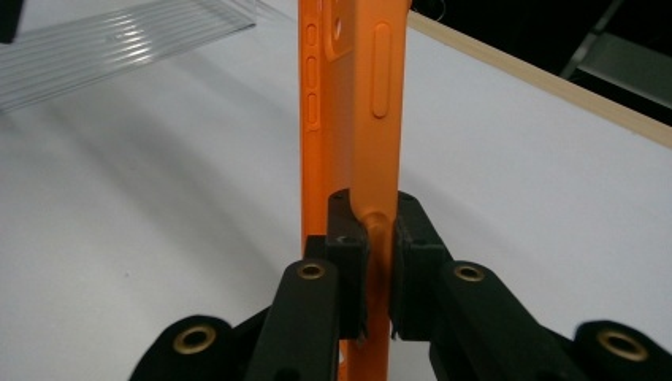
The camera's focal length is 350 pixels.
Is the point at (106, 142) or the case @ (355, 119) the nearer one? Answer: The case @ (355, 119).
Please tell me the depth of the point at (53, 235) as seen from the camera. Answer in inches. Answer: 7 inches.
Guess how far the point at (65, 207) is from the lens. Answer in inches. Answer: 8 inches.
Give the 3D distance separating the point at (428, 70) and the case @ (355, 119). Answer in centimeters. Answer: 30 centimeters.
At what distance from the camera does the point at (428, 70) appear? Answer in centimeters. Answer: 34 centimeters.
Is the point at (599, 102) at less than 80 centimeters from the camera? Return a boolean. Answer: True
